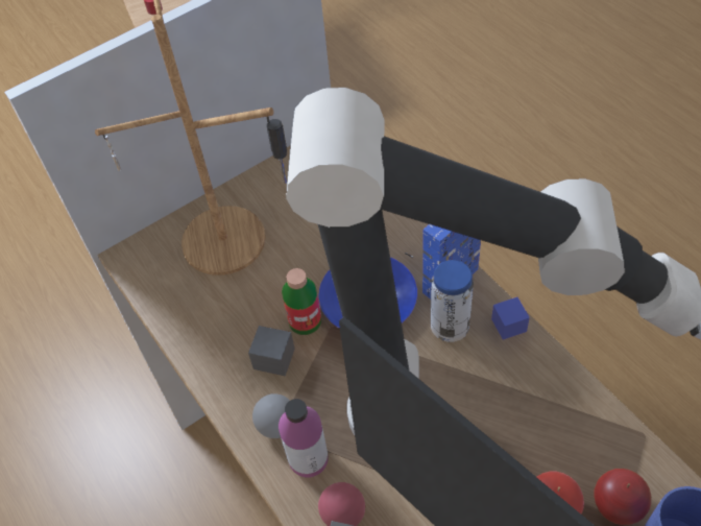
Q1. Find the distance between the jar @ (451, 301) and the camera.
A1. 4.2 feet.

Q2. What is the true 3D distance from the block @ (271, 351) to the screwdriver @ (278, 143)?
A2. 1.1 feet.

Q3. Find the depth of the block @ (271, 351).
A3. 4.4 feet.

Q4. Which one's nearer, the point at (131, 325) or the point at (272, 141)?
A4. The point at (272, 141).

Q5. What depth does the camera see the bottle @ (301, 303) at?
A5. 4.4 feet.

